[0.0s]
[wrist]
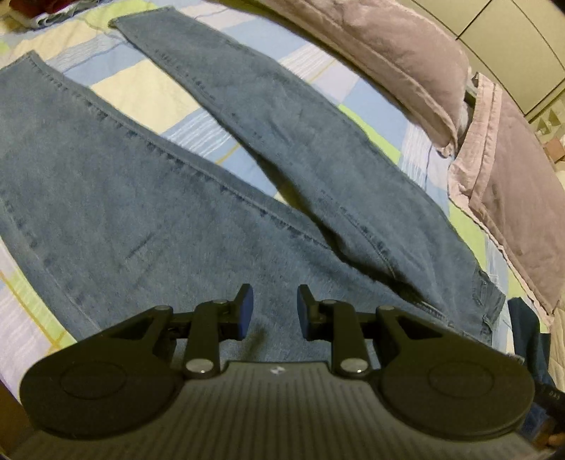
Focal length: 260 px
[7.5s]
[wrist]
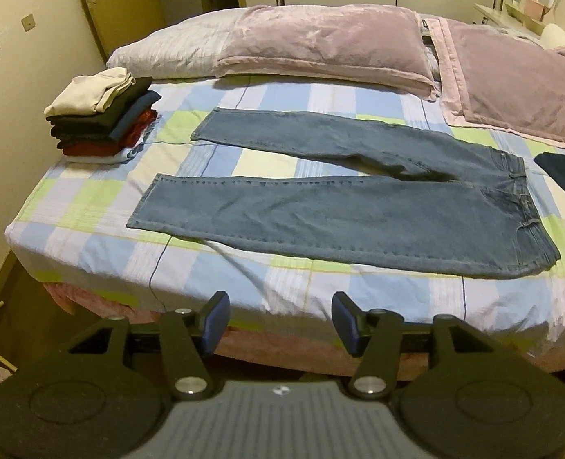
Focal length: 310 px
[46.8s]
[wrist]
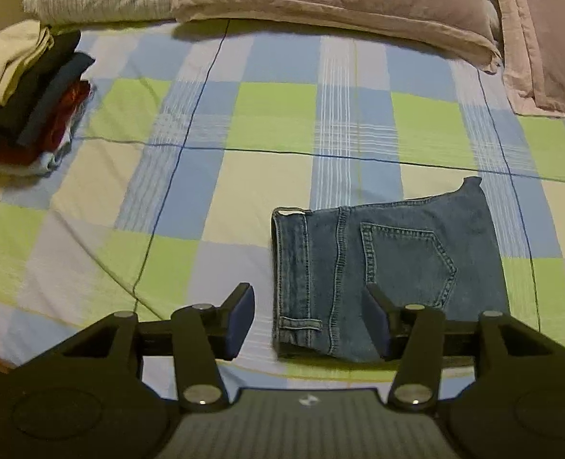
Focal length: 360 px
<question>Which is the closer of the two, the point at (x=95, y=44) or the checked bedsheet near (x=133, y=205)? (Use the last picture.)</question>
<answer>the checked bedsheet near (x=133, y=205)</answer>
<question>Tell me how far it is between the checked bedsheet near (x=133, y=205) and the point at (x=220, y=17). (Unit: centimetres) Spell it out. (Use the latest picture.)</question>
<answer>forty-four centimetres</answer>
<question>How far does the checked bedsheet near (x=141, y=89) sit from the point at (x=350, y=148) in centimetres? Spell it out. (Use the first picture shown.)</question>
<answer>thirty centimetres</answer>
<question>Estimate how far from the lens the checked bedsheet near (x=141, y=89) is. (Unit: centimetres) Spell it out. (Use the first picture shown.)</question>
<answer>twenty-seven centimetres</answer>
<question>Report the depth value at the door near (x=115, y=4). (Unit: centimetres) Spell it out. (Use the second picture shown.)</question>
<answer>one hundred fifty-nine centimetres</answer>
